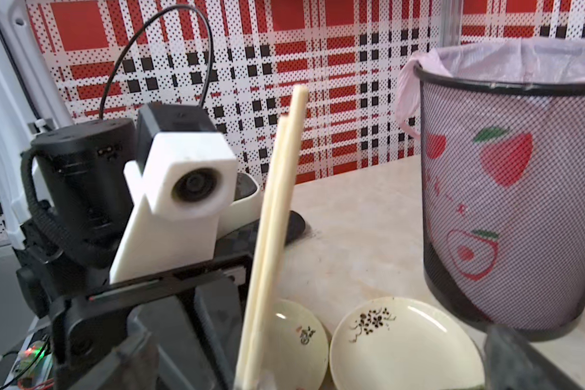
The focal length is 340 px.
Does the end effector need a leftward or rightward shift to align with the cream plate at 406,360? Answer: Hmm, right.
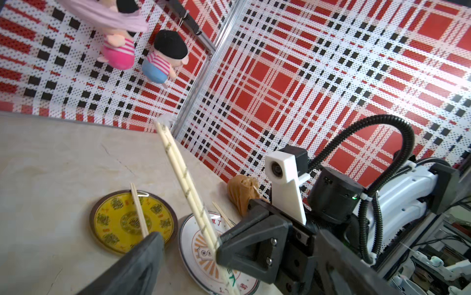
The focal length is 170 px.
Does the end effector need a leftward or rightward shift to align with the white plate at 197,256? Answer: Hmm, left.
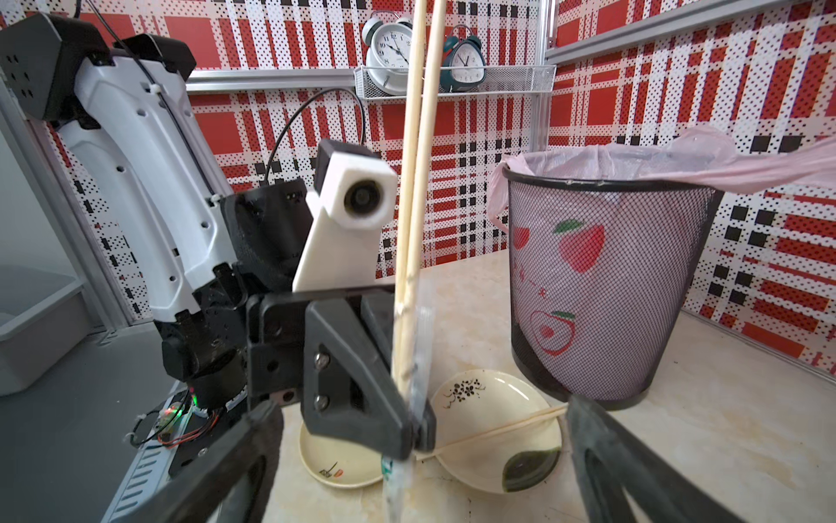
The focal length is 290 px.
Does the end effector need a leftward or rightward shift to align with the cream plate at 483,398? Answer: Hmm, right.
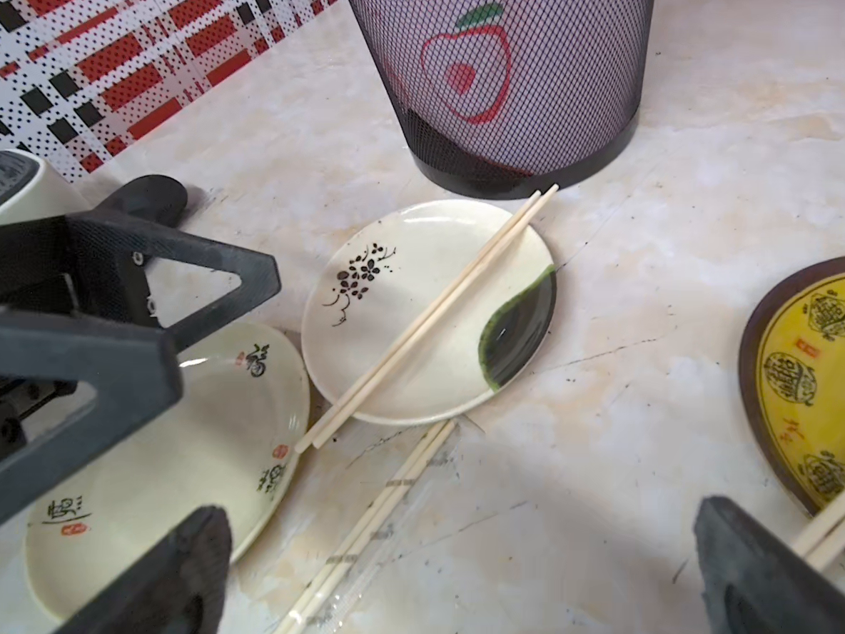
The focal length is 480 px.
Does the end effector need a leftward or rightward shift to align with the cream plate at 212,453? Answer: Hmm, left.
